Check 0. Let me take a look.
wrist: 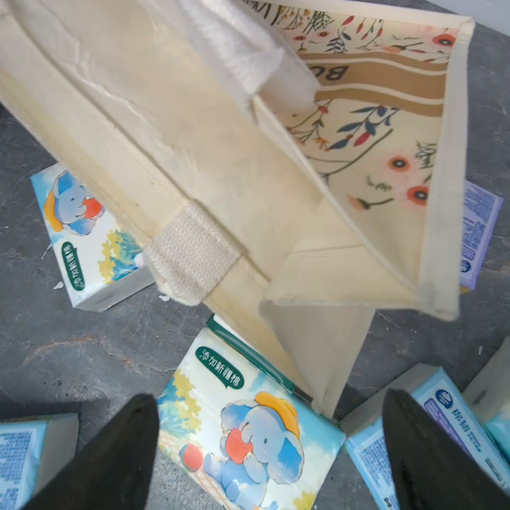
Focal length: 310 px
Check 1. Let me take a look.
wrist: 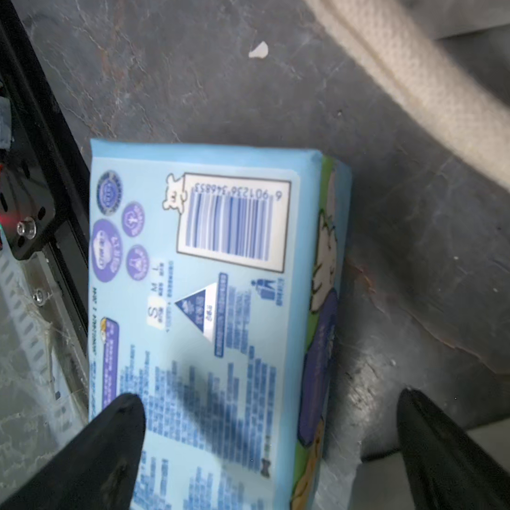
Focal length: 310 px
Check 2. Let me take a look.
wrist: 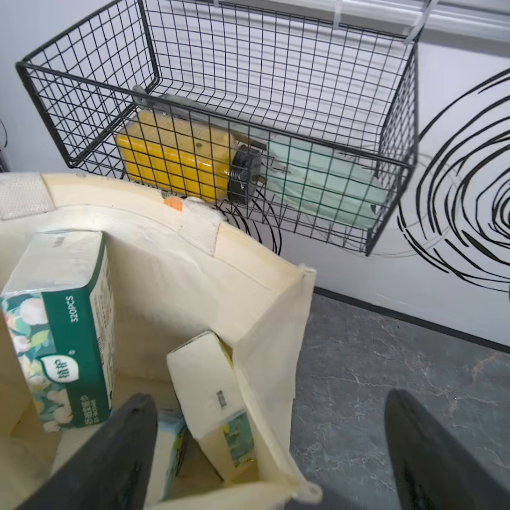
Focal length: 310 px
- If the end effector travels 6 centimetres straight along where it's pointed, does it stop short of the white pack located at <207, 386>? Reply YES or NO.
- YES
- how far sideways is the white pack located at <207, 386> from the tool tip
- left 6.2 centimetres
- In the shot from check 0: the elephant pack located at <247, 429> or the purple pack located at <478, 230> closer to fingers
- the elephant pack
